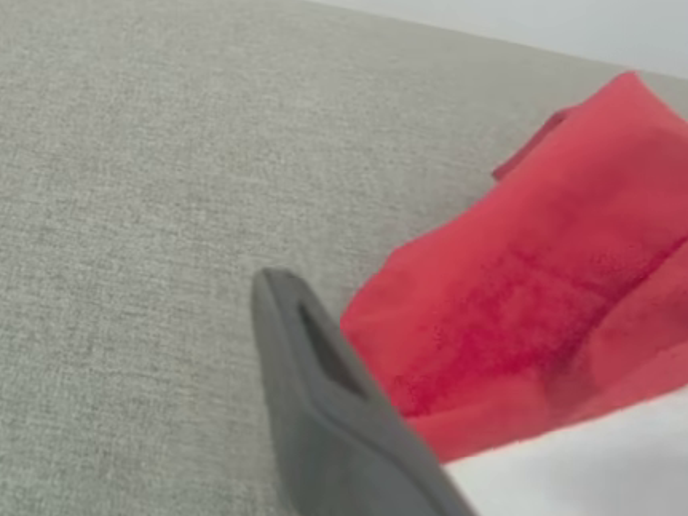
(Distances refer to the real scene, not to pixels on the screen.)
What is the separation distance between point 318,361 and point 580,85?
38.6cm

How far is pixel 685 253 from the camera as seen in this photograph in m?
0.221

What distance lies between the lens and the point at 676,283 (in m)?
0.214

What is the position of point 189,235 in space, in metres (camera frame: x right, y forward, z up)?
(-0.048, 0.247, 0.007)

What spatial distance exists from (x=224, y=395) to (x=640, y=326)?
0.102 m

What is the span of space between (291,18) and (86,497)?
31.4 centimetres

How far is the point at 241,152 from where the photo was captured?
0.954ft

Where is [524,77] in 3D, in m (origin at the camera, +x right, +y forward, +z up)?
(0.086, 0.441, 0.091)

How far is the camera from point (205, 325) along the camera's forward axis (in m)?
0.223

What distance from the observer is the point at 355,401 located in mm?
89

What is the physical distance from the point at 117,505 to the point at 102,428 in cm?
2.1

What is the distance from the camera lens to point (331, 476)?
0.086 meters

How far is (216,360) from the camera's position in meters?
0.215

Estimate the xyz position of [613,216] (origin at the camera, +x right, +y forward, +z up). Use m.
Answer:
(0.065, 0.227, 0.010)

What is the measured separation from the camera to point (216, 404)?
205 mm

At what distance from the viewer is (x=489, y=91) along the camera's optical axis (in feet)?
1.340
